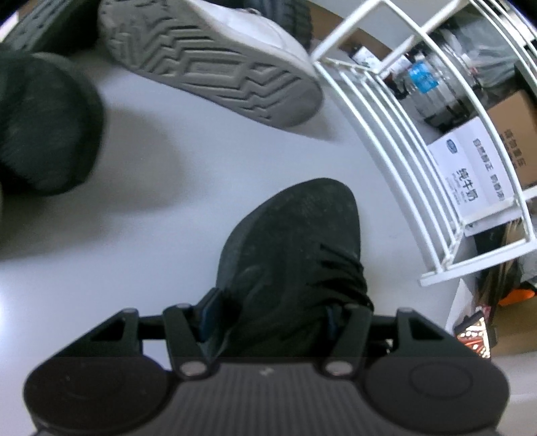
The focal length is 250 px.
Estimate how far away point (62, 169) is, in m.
0.109
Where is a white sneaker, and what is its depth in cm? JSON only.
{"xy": [234, 58], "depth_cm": 20.1}
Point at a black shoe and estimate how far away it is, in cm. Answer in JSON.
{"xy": [289, 268], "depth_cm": 13.8}
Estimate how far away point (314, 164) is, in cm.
30.1
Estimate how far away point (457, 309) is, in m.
0.407
